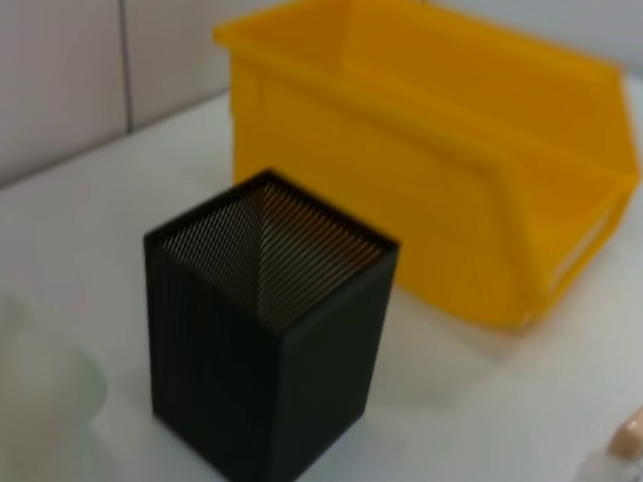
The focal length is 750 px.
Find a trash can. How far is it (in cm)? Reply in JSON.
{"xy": [434, 169], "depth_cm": 36.7}
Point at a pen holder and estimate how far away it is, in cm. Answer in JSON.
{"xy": [267, 365], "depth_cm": 26.1}
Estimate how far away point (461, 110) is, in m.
0.486
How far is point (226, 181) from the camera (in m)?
0.504
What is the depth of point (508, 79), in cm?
45.8
